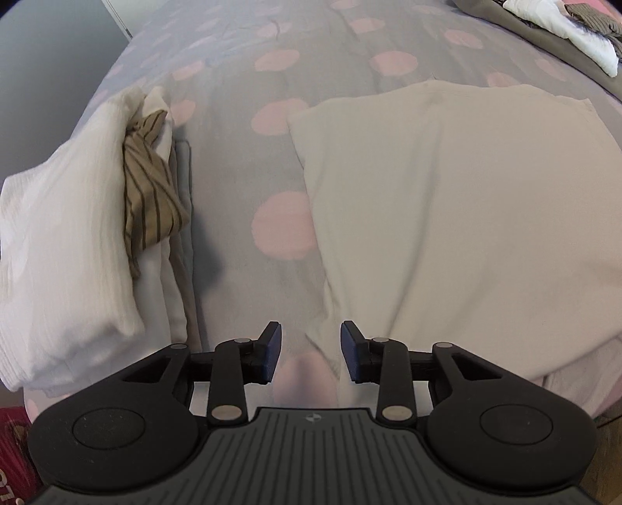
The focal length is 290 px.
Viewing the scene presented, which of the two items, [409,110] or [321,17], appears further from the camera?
[321,17]

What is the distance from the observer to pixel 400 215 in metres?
0.24

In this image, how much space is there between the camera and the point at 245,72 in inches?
14.91

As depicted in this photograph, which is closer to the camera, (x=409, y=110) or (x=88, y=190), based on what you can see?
(x=88, y=190)

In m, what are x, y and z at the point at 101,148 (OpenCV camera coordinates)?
(-0.171, -0.089, 0.173)

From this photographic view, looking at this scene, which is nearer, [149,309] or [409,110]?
[149,309]

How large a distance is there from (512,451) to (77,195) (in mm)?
253

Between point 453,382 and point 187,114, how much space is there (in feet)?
1.48

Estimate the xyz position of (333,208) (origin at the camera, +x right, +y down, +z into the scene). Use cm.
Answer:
(1.8, -4.6, 26.1)

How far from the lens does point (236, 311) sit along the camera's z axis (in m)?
0.25

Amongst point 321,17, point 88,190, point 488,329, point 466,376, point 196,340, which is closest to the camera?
point 466,376

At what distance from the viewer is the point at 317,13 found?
1.445 ft

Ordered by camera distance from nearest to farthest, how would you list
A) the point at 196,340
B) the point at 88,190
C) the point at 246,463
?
the point at 246,463 → the point at 88,190 → the point at 196,340

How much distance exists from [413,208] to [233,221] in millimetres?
174

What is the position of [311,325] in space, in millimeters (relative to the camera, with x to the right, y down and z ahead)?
(-2, 55, 236)

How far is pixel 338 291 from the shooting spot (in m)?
0.23

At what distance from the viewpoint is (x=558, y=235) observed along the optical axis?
21.0 centimetres

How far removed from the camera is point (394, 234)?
0.24 meters

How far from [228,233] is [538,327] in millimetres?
305

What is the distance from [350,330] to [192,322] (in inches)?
6.37

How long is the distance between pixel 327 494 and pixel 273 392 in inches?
7.93

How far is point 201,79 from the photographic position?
397 millimetres

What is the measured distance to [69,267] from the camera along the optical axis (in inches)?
5.34
